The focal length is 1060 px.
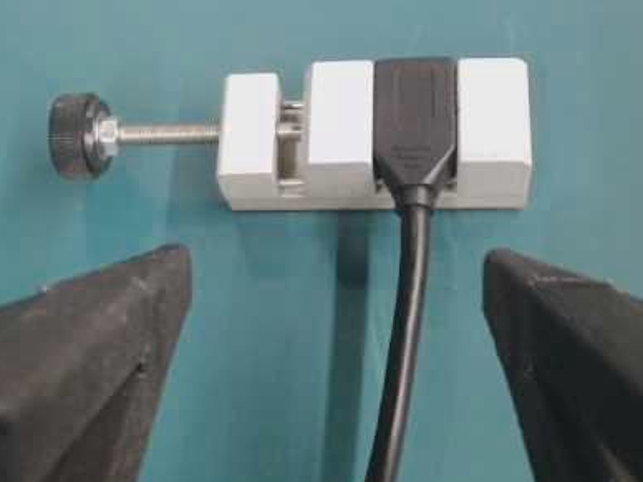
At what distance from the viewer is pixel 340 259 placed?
0.774ft

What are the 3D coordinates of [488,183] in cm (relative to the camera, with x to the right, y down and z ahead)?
(3.5, -1.2, 22.4)

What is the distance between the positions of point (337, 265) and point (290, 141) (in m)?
0.030

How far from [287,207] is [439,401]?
5.5cm

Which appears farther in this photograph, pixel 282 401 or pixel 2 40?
pixel 2 40

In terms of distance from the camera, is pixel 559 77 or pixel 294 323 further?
pixel 559 77

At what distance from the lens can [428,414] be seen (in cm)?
21.9

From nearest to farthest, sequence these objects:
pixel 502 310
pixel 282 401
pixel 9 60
pixel 502 310
pixel 282 401
pixel 9 60

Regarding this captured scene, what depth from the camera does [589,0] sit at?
0.850 ft

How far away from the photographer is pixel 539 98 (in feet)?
0.816

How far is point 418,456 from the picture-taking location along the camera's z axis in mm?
216

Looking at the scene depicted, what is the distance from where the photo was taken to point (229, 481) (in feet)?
0.714

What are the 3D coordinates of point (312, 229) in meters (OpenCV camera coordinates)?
(-0.002, -0.003, 0.240)

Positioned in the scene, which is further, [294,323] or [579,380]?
[294,323]

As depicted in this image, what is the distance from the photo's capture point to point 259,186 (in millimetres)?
230

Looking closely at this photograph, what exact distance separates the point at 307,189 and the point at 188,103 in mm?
46

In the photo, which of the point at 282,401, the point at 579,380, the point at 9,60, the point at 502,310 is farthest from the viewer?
the point at 9,60

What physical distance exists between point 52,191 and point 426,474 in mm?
110

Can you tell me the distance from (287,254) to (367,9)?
0.070m

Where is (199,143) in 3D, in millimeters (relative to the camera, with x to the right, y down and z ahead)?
(-28, -22, 239)

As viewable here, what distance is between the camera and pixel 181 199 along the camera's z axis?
0.246 m

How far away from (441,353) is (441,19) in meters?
0.087

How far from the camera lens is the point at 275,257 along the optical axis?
0.779 feet
